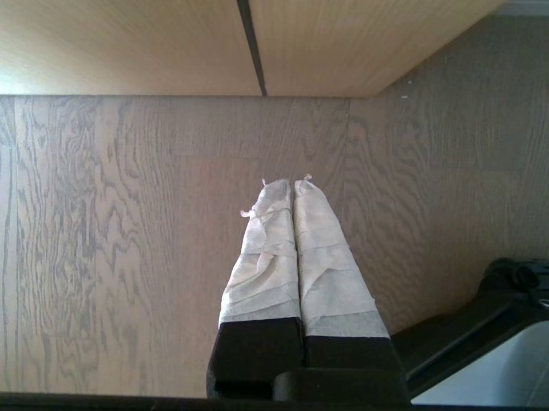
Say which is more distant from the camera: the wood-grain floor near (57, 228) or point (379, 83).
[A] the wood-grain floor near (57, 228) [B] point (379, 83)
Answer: A
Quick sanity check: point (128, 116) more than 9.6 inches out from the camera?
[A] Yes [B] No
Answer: A
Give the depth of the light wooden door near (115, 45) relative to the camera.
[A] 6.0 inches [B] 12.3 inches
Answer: B
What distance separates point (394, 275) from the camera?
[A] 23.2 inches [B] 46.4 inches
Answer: A
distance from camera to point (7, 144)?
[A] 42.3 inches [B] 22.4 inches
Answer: B
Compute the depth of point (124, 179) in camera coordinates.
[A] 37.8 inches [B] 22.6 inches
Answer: B
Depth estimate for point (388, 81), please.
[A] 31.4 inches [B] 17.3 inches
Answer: B
